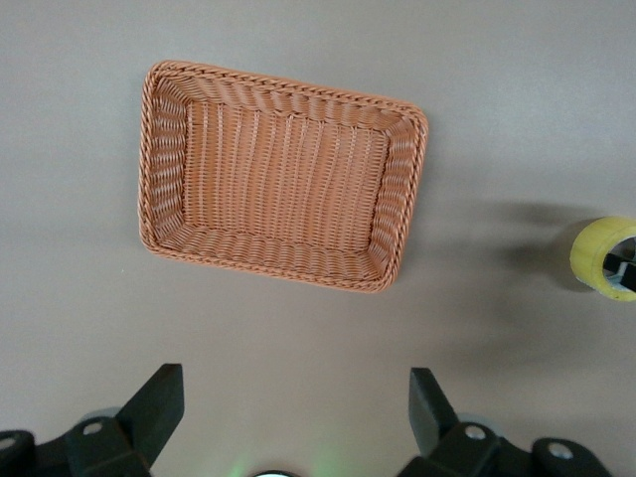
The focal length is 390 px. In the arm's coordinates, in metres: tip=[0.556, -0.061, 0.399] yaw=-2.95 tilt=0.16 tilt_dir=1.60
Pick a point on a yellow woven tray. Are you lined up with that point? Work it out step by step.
Yellow woven tray: at (281, 178)
Going straight down, the gripper lands at: (320, 219)
Offset right in the image ≈ -0.052 m
Offset up in the image ≈ 0.059 m
Image right, in the arm's axes = (cos(yaw), sin(yaw)) = (cos(-2.95), sin(-2.95)) = (-0.982, -0.190)
Image up, in the arm's axes = (-sin(yaw), cos(yaw)) = (0.190, -0.982)
Move = offset right × image right + offset up × image up = -0.052 × (-0.982, -0.190) + 0.059 × (0.190, -0.982) = (0.062, -0.048) m
Target = tip + move = (0.556, -0.061) + (0.062, -0.048) = (0.618, -0.109) m
Length of the move = √(0.062² + (-0.048)²) = 0.078 m
Lined up (within 0.02 m)? 0.078 ≥ 0.02, so no
